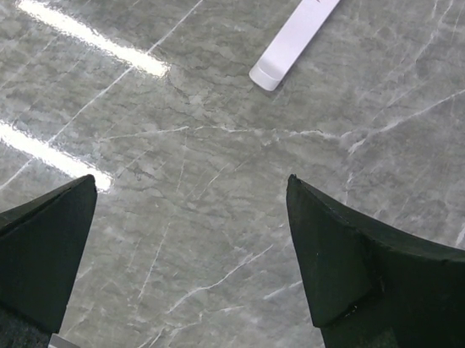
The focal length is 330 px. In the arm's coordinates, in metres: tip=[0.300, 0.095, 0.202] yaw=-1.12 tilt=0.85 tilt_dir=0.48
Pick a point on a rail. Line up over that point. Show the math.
Rail: at (313, 14)
Where the gripper would land: (204, 156)
Gap right in the picture ≈ 0.104 m
Gap up in the picture ≈ 0.137 m
Picture right, in the arm's axes = (cos(yaw), sin(yaw)) = (cos(-1.12), sin(-1.12)) = (0.436, -0.900)
Picture up, in the arm's axes = (-sin(yaw), cos(yaw)) = (0.900, 0.436)
Move = gap right · picture right + gap up · picture up = 0.104 · (0.436, -0.900) + 0.137 · (0.900, 0.436) = (0.169, -0.034) m
New position = tip + move = (0.300, 0.095) + (0.169, -0.034) = (0.469, 0.061) m
Length of the move = √(0.169² + (-0.034)²) = 0.172 m
Already lined up (within 0.02 m)? 0.172 ≥ 0.02, so no
